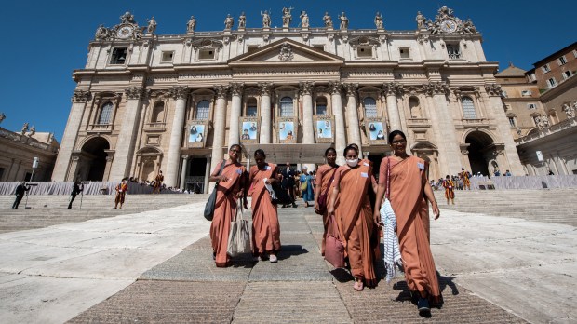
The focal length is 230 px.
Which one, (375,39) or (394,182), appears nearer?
(394,182)

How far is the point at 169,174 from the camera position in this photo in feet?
70.6

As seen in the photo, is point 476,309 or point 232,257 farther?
point 232,257

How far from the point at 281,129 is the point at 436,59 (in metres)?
19.5

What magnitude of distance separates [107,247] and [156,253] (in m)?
1.18

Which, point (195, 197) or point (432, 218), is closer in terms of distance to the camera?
point (432, 218)

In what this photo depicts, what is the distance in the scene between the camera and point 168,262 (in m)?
3.09

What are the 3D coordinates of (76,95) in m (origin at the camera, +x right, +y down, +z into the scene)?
(-22.71, -7.14, 24.42)

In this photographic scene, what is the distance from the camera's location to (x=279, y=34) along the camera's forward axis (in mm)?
27344

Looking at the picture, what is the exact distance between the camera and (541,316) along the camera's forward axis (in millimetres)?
1732

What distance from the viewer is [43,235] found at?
5.08 metres

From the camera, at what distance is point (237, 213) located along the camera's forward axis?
332 centimetres

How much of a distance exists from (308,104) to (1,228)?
824 inches

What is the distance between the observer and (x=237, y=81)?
79.0 feet

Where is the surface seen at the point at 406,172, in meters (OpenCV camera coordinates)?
(1.24, 0.11, 2.40)

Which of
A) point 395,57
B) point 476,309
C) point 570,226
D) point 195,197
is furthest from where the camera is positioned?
point 395,57

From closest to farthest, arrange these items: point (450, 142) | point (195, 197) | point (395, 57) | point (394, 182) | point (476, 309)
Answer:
point (476, 309), point (394, 182), point (195, 197), point (450, 142), point (395, 57)

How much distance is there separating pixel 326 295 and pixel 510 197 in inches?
566

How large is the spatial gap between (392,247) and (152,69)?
30.3 m

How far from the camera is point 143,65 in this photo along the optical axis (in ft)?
81.3

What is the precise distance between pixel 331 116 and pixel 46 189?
23016 millimetres

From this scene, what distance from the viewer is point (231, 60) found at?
24.3 meters

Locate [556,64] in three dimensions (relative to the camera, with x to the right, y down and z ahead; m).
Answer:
(36.57, -13.29, 31.11)
